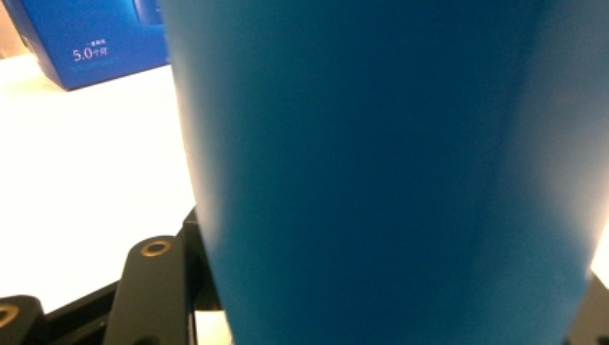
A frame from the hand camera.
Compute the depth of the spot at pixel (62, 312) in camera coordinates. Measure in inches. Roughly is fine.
about 3 in
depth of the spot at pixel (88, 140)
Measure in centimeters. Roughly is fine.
about 23 cm
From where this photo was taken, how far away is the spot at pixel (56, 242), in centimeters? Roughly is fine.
about 15 cm
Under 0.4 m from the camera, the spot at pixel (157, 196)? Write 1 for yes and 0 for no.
1
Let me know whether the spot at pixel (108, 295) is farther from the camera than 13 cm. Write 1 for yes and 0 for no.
0
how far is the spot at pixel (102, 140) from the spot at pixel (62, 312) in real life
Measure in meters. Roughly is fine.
about 0.19 m
